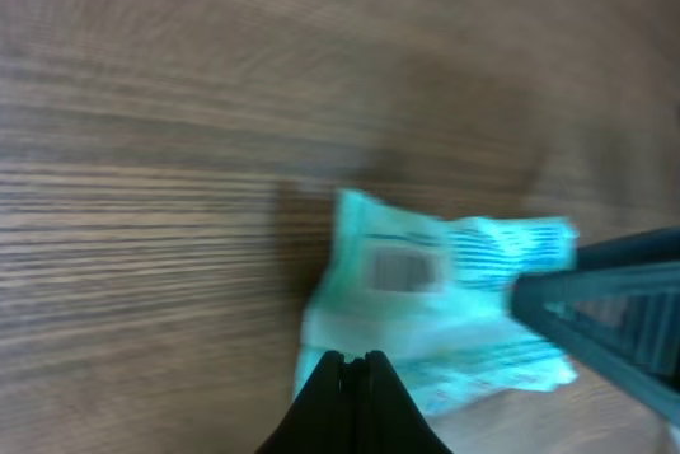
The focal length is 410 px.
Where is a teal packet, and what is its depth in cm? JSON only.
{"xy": [439, 282], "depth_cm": 15.3}
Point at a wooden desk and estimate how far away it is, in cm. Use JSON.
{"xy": [116, 187], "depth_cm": 10.5}
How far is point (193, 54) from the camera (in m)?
0.12
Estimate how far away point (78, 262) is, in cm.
10.1
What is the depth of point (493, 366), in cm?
16.0
